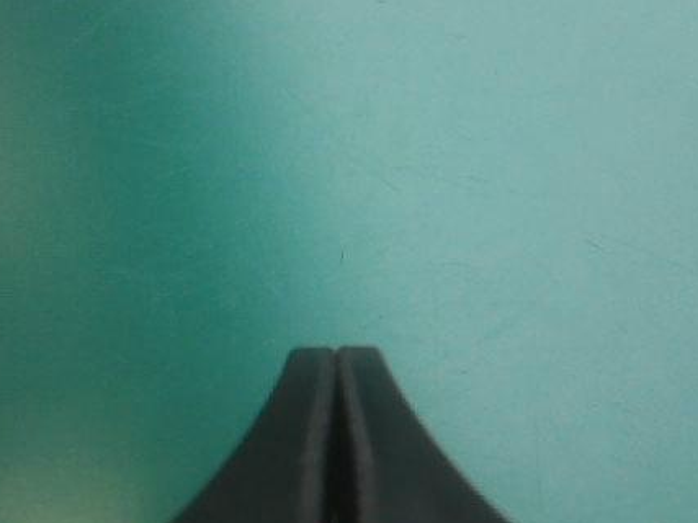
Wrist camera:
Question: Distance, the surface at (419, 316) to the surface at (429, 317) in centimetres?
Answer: 0.4 cm.

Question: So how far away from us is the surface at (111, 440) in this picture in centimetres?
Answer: 35.1 cm.

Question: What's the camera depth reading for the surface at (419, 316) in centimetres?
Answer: 36.0 cm.

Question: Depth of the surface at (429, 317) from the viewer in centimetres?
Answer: 36.0 cm.

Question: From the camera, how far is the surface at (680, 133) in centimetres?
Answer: 37.9 cm.

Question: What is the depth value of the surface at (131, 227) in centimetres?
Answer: 37.5 cm.

